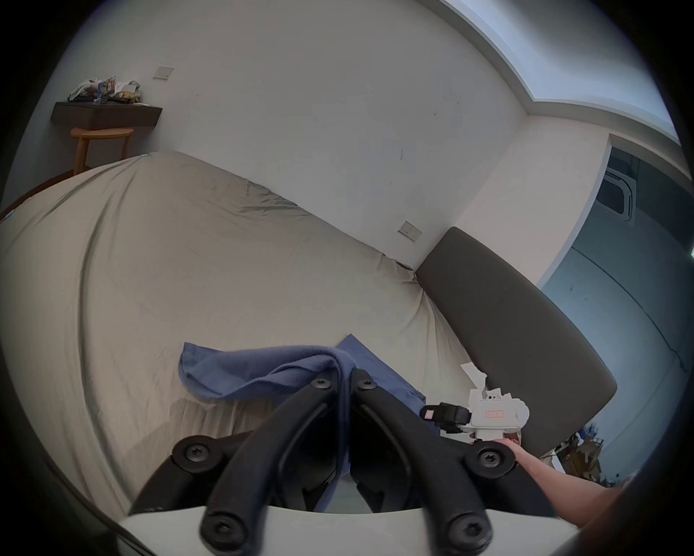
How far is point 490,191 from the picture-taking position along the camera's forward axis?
3.978 feet

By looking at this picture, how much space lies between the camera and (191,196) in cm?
60.8

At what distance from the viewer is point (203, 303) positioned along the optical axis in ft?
1.153

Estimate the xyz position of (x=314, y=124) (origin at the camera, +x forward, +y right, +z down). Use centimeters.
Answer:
(97.4, -19.0, -88.8)

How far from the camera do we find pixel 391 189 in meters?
1.254

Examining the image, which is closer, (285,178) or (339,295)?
(339,295)

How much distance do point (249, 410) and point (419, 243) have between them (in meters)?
1.510

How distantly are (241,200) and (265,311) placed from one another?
65.6 cm

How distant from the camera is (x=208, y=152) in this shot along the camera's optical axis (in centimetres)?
93.3

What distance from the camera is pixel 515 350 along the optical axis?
27.29 inches

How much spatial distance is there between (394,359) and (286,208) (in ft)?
3.091

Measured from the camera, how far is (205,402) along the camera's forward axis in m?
0.220

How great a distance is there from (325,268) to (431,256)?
3.300ft

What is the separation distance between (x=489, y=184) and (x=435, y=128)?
1.989 ft

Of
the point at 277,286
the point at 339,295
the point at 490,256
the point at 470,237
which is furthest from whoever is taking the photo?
the point at 470,237

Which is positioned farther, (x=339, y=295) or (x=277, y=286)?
(x=339, y=295)

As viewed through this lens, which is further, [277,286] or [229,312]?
[277,286]

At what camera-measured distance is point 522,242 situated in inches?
35.11

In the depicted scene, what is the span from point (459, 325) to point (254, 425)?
1116 millimetres

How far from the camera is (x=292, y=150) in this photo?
3.419ft

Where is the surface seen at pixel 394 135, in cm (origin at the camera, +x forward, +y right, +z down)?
(105.9, 29.6, -88.4)

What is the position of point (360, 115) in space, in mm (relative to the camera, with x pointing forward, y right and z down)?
(972, 80, -961)

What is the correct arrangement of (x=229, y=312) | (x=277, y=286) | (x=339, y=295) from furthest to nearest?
1. (x=339, y=295)
2. (x=277, y=286)
3. (x=229, y=312)
